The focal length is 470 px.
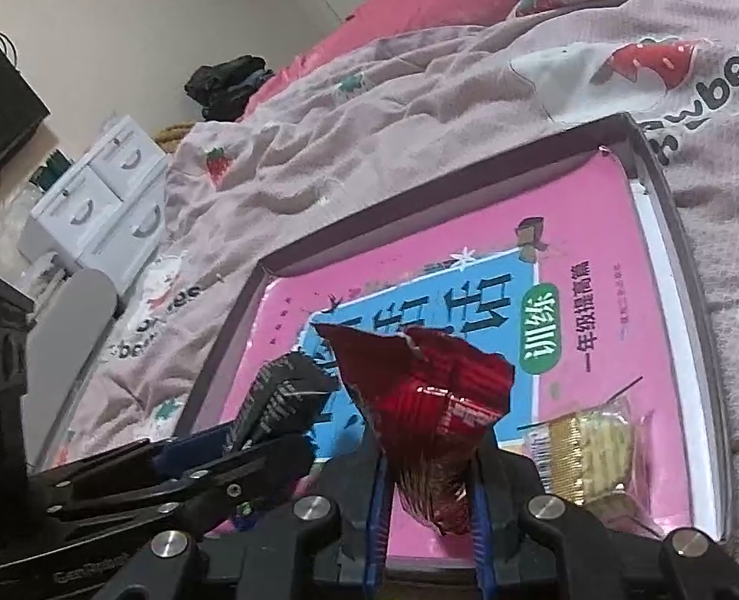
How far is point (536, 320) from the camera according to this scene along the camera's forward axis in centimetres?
20.6

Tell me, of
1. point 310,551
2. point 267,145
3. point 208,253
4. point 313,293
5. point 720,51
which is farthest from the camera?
point 267,145

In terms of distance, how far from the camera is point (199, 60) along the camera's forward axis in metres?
2.149

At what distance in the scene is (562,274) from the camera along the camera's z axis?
0.212 m

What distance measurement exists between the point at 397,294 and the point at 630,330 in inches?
5.81

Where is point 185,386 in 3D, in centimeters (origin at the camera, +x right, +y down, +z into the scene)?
(-17.0, 7.8, 40.3)

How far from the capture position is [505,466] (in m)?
0.090

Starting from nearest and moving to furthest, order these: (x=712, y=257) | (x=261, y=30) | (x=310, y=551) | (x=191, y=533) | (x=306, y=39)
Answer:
1. (x=310, y=551)
2. (x=191, y=533)
3. (x=712, y=257)
4. (x=261, y=30)
5. (x=306, y=39)

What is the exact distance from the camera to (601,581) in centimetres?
5.3

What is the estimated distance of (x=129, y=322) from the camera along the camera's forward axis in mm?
593

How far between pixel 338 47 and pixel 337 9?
2737 millimetres

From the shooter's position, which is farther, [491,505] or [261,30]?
[261,30]

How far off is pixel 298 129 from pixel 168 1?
221.4cm

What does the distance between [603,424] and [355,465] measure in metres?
0.081

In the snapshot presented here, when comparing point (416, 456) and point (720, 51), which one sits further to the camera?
point (720, 51)

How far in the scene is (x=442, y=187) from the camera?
0.295m

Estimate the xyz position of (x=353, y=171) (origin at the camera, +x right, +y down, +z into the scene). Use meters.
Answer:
(-0.017, -0.125, 0.450)

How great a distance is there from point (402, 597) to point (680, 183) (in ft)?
0.756

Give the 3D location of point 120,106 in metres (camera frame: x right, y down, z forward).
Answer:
(-1.136, -0.841, 1.767)

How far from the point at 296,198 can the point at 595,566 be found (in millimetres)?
458

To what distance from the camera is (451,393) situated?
85mm

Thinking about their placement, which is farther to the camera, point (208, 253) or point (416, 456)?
point (208, 253)

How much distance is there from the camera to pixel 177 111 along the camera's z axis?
201.5 centimetres
